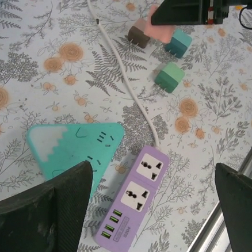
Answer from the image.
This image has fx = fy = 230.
| gripper lateral delta to the socket located at (x=78, y=146) | 105 mm left. |
| the socket located at (x=78, y=146) approach depth from the jaw tips | 112 mm. |
